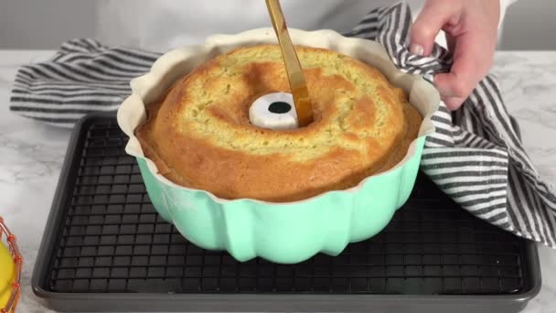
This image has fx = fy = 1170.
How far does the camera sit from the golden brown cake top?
Its depth is about 955 millimeters.
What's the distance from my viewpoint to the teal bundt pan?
Maybe 930 millimeters.
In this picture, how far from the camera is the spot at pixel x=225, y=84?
The depth is 1038 millimeters.
